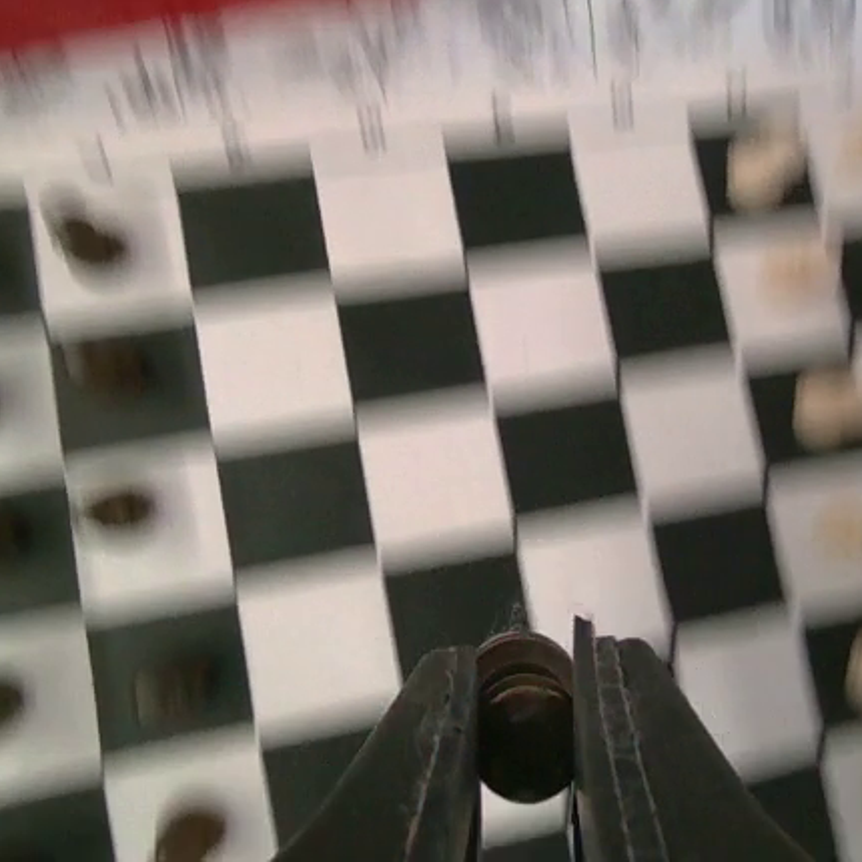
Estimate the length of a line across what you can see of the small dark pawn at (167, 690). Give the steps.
Actual size ≈ 1.9 cm
Endpoints: (134, 697), (213, 683)
Size in the image = √((213 - 134)² + (697 - 683)²) = 80 px
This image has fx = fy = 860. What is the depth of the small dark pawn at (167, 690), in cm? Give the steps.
Depth = focal length · actual size / size in the image = 860 · 1.9 / 80 = 20.4 cm
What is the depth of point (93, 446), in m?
0.220
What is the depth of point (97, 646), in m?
0.213
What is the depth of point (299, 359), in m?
0.231
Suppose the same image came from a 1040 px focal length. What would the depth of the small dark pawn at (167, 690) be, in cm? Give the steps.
Depth = focal length · actual size / size in the image = 1040 · 1.9 / 80 = 24.7 cm
